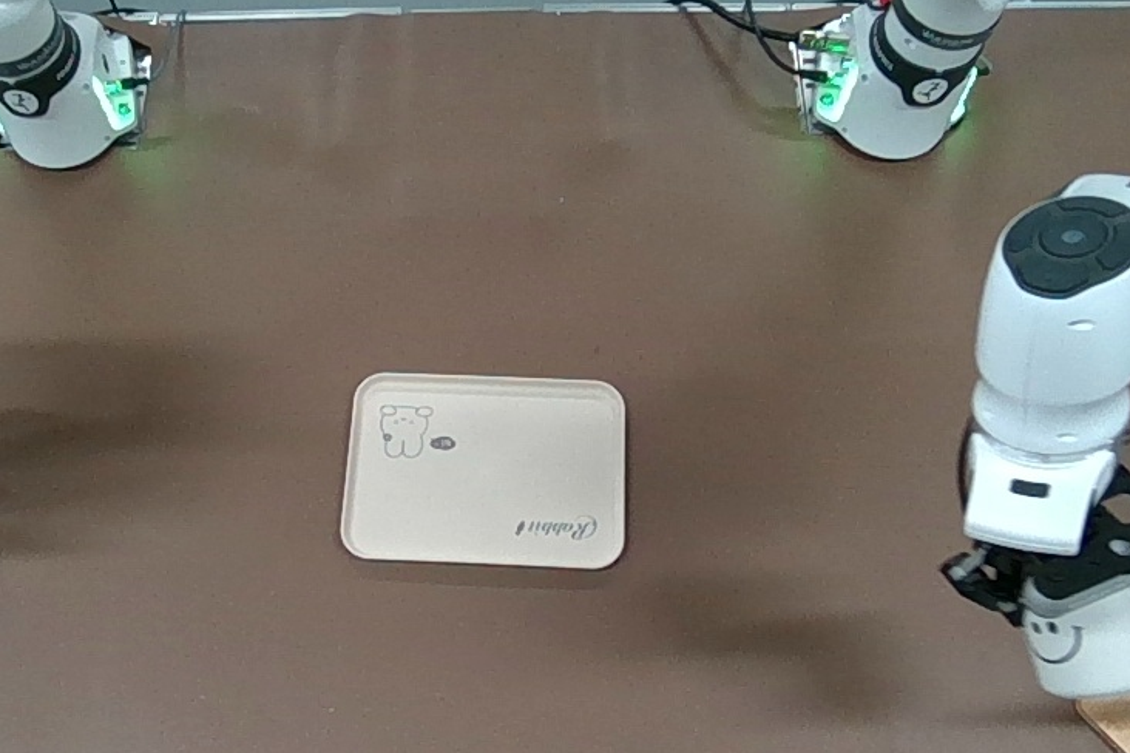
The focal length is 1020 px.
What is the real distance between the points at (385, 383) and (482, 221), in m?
0.240
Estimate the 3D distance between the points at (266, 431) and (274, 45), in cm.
55.2
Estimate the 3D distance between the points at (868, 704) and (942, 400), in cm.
36.1
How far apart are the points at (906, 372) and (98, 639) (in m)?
0.948
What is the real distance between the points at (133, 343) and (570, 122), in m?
0.603
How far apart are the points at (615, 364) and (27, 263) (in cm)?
72.2
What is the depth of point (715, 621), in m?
1.065
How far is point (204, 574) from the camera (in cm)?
109.9
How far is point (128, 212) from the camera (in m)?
1.268
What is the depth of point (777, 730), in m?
1.027
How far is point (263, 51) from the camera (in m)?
1.340
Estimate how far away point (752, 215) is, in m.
1.243
